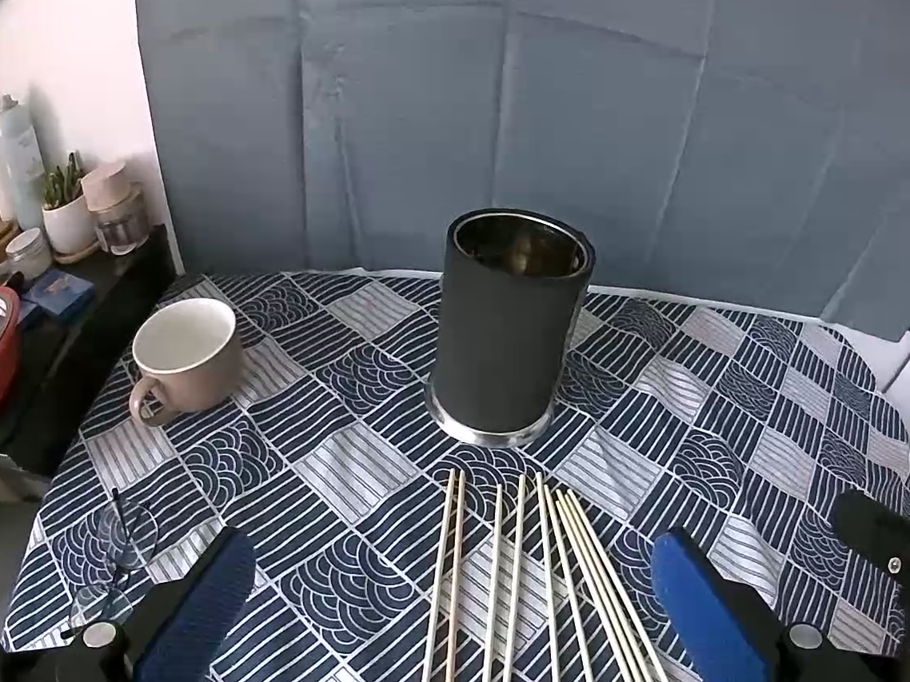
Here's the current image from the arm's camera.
(1) Which horizontal direction in the frame leads the tall dark cylindrical holder near (x=512, y=376) to the beige mug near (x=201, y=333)?
Solution: left
(2) Is the tall dark cylindrical holder near (x=512, y=376) less than 4 centimetres in width? (yes/no)
Solution: No
